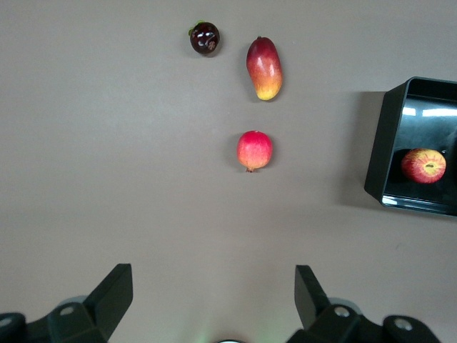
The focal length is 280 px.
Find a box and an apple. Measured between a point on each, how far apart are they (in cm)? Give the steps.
Box: at (418, 117), depth ~ 59.4 cm
Apple: at (423, 164), depth ~ 54.5 cm
Gap across the image ~ 10.7 cm
Depth gap = 59.4 - 54.5 = 4.9 cm
Total distance = sqrt(gap across the image**2 + depth gap**2) = sqrt(10.7**2 + 4.9**2) = 11.8 cm
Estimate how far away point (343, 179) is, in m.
0.62
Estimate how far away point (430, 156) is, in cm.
54.3
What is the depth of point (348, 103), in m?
0.60
